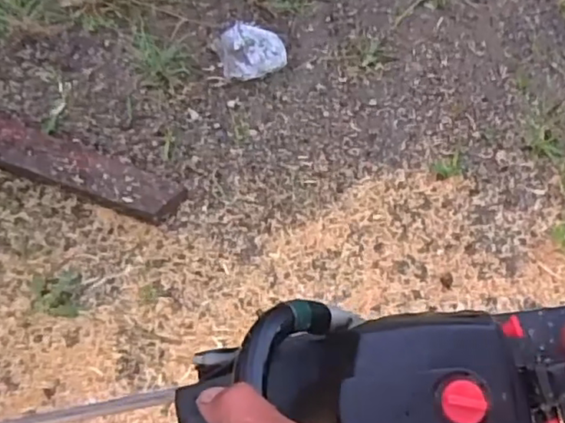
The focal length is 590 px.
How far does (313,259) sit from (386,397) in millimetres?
669

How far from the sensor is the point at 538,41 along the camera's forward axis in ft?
4.24

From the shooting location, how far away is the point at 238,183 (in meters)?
1.08

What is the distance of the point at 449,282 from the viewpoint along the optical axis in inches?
40.86

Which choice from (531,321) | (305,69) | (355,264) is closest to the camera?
(531,321)

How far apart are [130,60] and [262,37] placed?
273mm

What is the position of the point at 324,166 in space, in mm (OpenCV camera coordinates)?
(81, -87, 1111)

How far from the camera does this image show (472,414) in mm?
362

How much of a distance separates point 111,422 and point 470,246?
66.2 cm

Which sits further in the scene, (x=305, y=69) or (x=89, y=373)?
(x=305, y=69)

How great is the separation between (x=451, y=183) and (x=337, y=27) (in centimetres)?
43.1

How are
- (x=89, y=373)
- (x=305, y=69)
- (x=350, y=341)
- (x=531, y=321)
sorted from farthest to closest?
(x=305, y=69) → (x=89, y=373) → (x=531, y=321) → (x=350, y=341)

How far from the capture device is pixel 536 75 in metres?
1.24

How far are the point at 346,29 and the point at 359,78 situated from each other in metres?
0.14

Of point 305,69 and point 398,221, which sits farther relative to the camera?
point 305,69

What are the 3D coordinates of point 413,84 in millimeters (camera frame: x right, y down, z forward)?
(277, -269, 1202)

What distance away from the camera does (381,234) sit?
1.06 meters

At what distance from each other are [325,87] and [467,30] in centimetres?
38.4

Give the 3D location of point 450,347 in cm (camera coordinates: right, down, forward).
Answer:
(10.9, 8.7, 38.2)

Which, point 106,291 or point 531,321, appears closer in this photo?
point 531,321

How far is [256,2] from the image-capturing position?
4.151 ft

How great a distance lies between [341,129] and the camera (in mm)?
1146

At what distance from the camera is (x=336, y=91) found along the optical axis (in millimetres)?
1180
